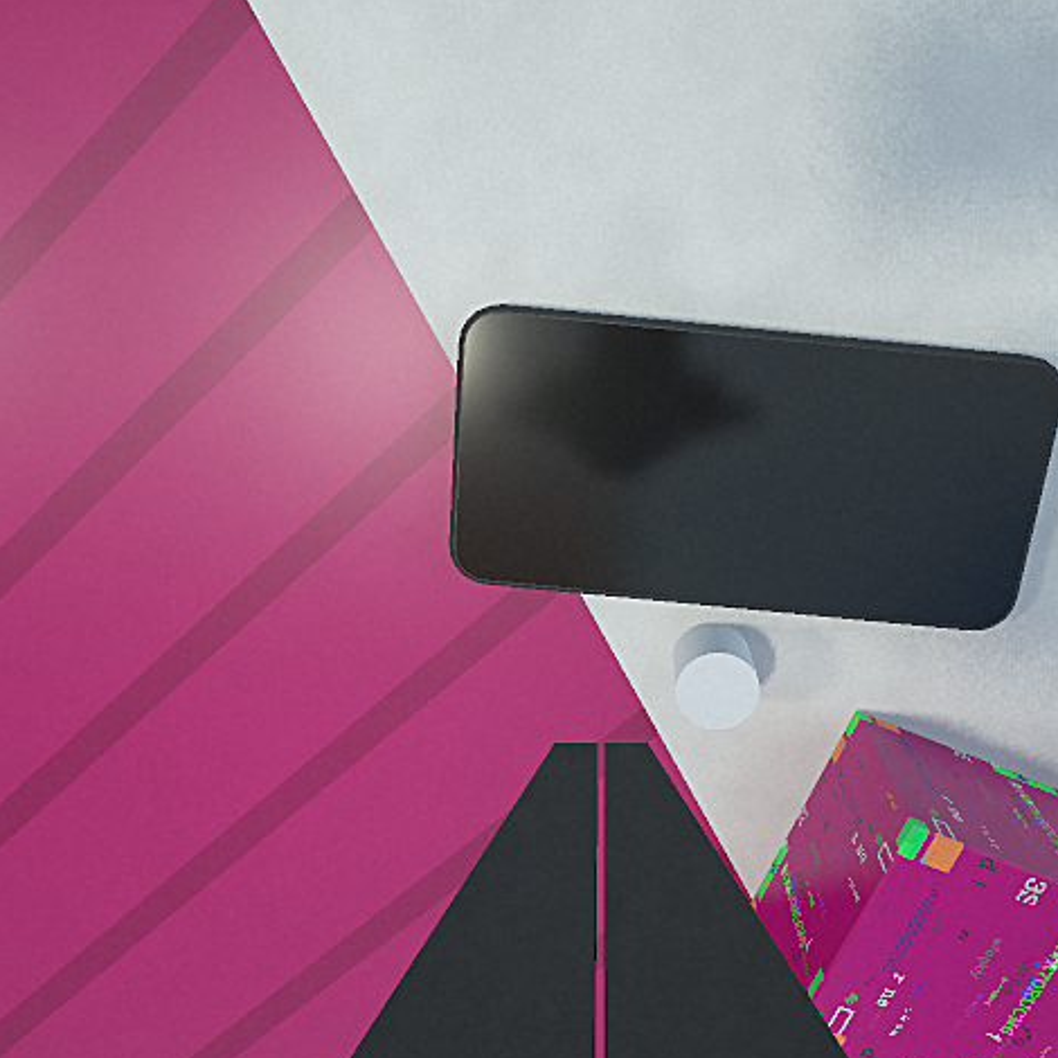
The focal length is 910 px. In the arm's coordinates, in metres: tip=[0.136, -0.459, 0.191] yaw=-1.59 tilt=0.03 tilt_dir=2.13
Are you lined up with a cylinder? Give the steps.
Cylinder: pixel (714, 676)
Going straight down, the gripper lands at: (613, 552)
Error right in the picture ≈ 0.028 m
Error up in the picture ≈ -0.029 m
Picture right, in the arm's axes = (cos(yaw), sin(yaw)) = (cos(-1.59), sin(-1.59)) = (-0.019, -1.000)
Picture up, in the arm's axes = (-sin(yaw), cos(yaw)) = (1.000, -0.019)
Move = error right * picture right + error up * picture up = 0.028 * (-0.019, -1.000) + (-0.029) * (1.000, -0.019) = (-0.030, -0.027) m
New position = tip + move = (0.136, -0.459) + (-0.030, -0.027) = (0.106, -0.486) m
Length of the move = sqrt((-0.030)^2 + (-0.027)^2) = 0.040 m
Lined up (within 0.02 m)? 0.040 >= 0.02, so no
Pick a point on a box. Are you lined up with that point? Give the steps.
Box: pixel (1025, 926)
Going straight down, the gripper lands at: (613, 552)
Error right in the picture ≈ 0.102 m
Error up in the picture ≈ -0.078 m
Picture right, in the arm's axes = (cos(yaw), sin(yaw)) = (cos(-1.59), sin(-1.59)) = (-0.019, -1.000)
Picture up, in the arm's axes = (-sin(yaw), cos(yaw)) = (1.000, -0.019)
Move = error right * picture right + error up * picture up = 0.102 * (-0.019, -1.000) + (-0.078) * (1.000, -0.019) = (-0.080, -0.101) m
New position = tip + move = (0.136, -0.459) + (-0.080, -0.101) = (0.056, -0.560) m
Length of the move = sqrt((-0.080)^2 + (-0.101)^2) = 0.129 m
Lined up (within 0.02 m)? 0.129 >= 0.02, so no
